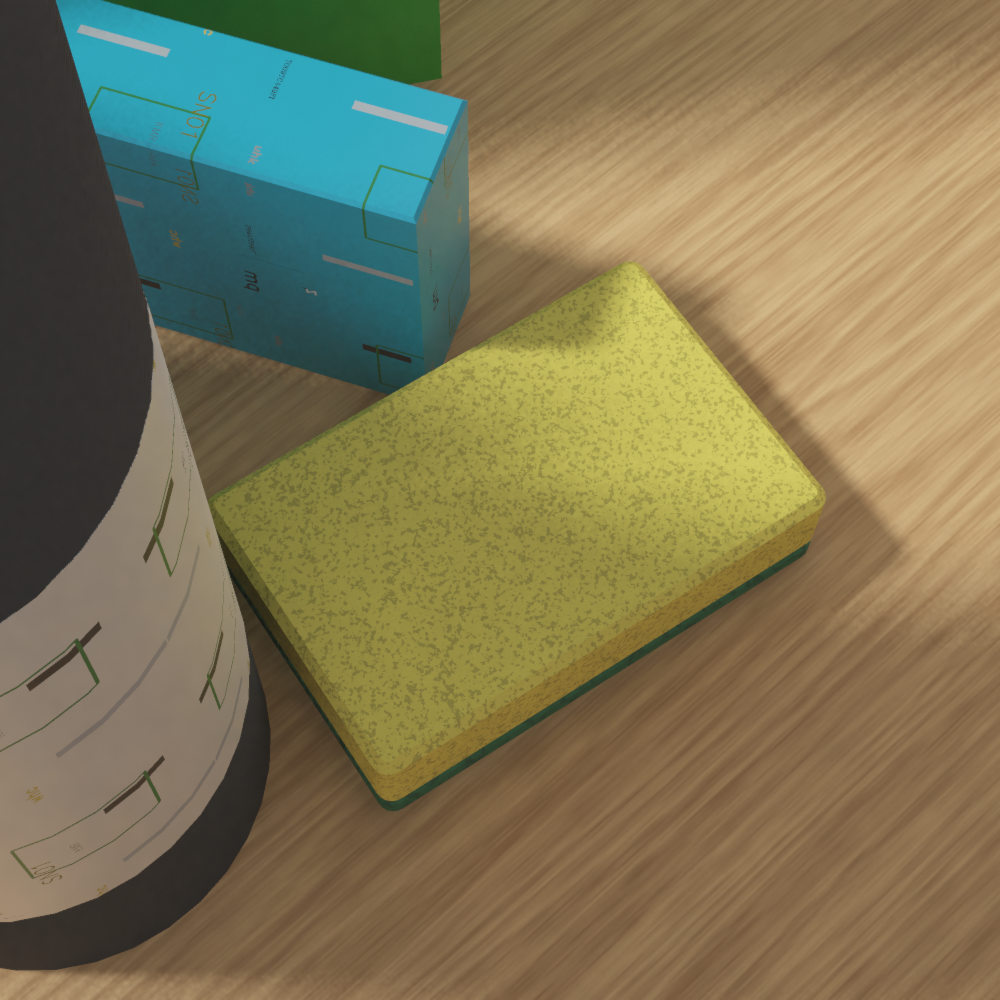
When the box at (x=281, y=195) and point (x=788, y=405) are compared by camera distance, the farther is point (x=788, y=405).
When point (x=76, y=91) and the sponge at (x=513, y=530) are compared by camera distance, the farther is the sponge at (x=513, y=530).
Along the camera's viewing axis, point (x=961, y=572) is 412 millimeters out.
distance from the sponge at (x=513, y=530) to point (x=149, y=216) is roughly 98 millimeters
